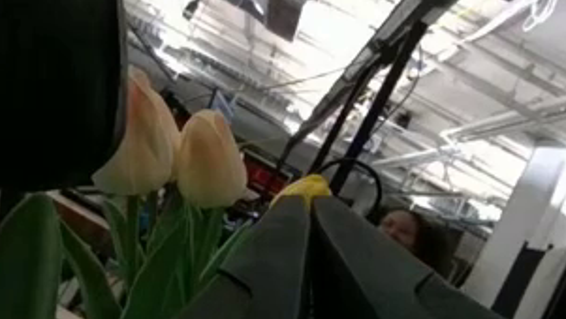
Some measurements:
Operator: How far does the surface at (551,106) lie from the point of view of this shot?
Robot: ~4.99 m
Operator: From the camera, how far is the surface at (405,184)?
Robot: ~5.97 m
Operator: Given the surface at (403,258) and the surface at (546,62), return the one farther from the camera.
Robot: the surface at (546,62)
